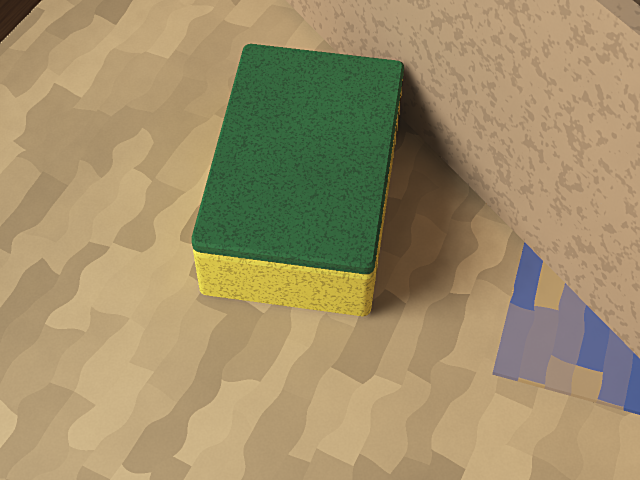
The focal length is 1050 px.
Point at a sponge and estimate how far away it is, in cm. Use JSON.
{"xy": [300, 180], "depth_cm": 36.9}
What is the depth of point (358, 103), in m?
0.390
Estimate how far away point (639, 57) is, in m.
0.292
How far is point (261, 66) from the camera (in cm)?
40.0
